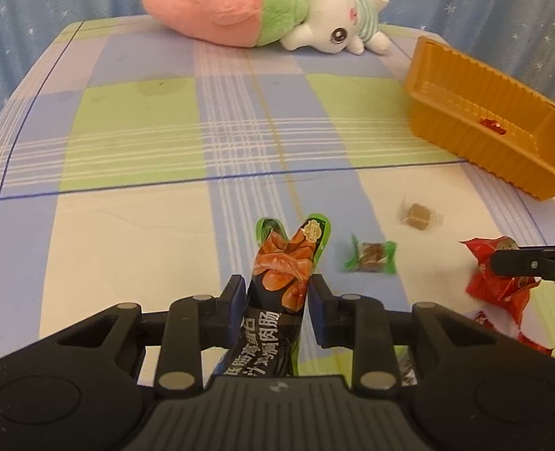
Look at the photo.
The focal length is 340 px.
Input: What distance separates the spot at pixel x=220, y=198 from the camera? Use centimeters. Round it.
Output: About 30 cm.
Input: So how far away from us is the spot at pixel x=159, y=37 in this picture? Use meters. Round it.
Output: About 0.47 m.
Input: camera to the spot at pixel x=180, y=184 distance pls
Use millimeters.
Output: About 308 mm.
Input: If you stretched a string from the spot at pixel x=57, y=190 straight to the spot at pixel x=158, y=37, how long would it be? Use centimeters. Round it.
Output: About 32 cm.
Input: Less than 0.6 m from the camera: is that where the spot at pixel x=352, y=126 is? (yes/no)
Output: Yes.
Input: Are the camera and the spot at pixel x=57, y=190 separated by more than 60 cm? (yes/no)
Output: No.
